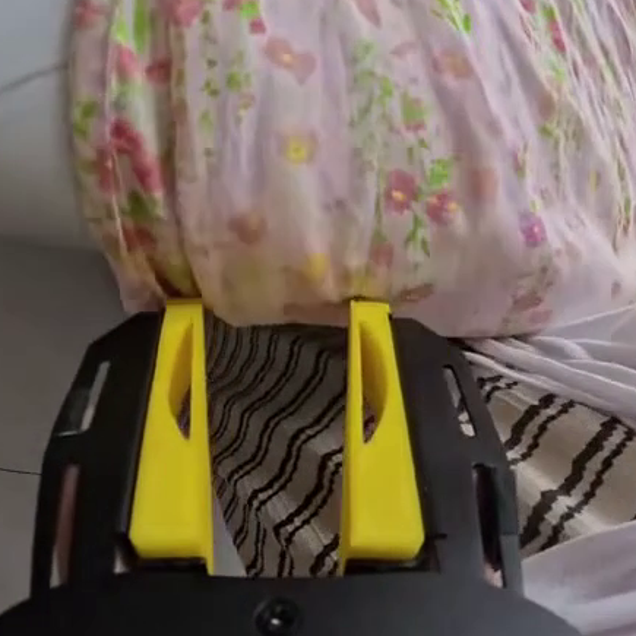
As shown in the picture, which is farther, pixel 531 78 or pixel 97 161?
pixel 531 78

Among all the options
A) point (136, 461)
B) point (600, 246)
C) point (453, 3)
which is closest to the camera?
point (136, 461)

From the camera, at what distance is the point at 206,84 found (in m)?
0.101

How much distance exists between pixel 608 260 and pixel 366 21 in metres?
0.189

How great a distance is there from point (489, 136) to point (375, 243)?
0.220 ft

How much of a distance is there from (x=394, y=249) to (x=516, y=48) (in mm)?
130

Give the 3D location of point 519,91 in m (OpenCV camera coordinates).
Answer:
(0.095, -0.102, 0.160)

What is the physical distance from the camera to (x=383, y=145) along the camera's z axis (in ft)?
0.428

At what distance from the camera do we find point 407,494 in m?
0.071

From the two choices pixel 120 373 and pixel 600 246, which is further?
pixel 600 246

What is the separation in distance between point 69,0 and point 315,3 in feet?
0.257

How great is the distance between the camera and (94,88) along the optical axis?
0.300ft

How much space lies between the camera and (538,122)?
166 millimetres

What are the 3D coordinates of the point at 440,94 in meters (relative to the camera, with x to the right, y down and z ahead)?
(0.047, -0.082, 0.135)

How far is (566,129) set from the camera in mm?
175

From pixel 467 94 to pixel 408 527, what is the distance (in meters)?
0.146

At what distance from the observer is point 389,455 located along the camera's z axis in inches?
3.04

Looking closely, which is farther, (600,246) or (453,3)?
(600,246)

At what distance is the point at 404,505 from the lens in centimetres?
6.9

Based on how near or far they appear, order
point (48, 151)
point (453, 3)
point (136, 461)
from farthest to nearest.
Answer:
point (453, 3)
point (48, 151)
point (136, 461)

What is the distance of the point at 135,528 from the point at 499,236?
0.151 metres

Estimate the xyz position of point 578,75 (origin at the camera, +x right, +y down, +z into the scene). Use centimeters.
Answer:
(15.2, -13.5, 18.4)

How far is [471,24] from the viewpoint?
0.478 feet
